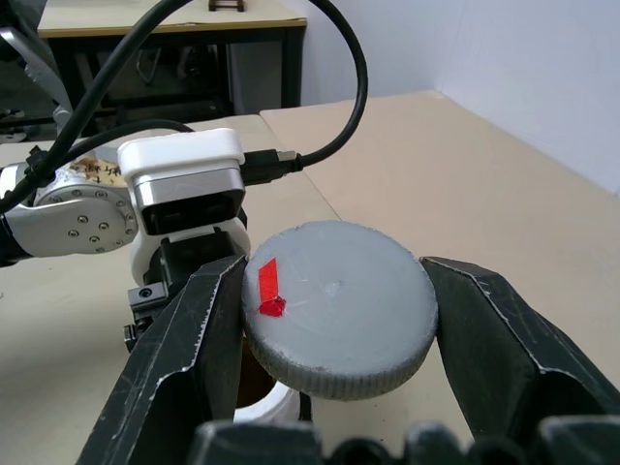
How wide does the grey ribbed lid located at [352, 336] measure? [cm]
4.4
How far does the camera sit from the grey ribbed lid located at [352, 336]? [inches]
3.3
